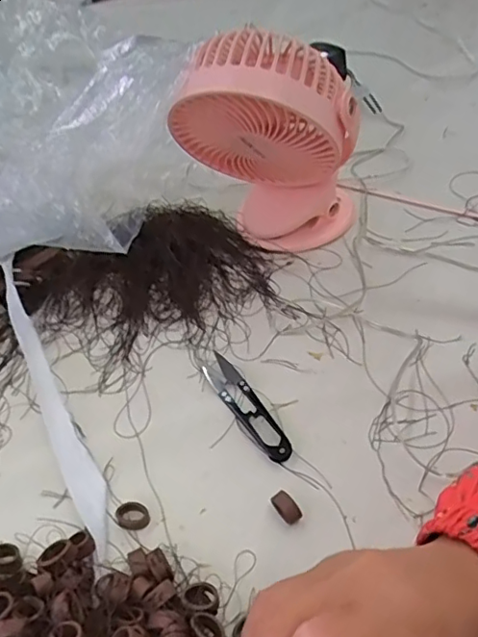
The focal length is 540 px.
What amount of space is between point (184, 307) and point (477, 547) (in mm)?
285

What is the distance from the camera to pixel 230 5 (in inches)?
34.31

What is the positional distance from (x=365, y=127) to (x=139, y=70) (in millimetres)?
334

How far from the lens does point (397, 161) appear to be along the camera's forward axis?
565 mm

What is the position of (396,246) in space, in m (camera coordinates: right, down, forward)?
(0.143, -0.065, 0.489)

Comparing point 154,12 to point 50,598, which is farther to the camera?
point 154,12

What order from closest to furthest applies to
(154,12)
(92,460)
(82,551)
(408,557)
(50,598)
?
1. (408,557)
2. (50,598)
3. (82,551)
4. (92,460)
5. (154,12)

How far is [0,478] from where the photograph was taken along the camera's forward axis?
0.37 meters

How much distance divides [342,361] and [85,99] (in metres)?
0.27

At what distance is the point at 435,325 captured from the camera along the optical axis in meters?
0.43

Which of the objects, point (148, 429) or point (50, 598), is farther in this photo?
point (148, 429)

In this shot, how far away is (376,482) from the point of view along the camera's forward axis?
0.36 metres

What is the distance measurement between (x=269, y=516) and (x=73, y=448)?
0.468ft

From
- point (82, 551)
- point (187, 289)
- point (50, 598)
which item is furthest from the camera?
point (187, 289)

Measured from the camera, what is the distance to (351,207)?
523mm

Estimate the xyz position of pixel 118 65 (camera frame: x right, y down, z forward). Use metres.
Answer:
(-0.088, -0.185, 0.398)

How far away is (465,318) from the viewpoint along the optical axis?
43.5cm

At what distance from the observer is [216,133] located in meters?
0.42

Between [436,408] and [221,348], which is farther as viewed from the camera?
[221,348]

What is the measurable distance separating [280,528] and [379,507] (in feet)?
0.21

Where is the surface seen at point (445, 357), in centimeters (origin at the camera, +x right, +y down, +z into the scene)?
(15.8, 3.0, 41.1)

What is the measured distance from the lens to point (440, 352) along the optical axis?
41.5cm

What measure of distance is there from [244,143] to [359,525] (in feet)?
0.94
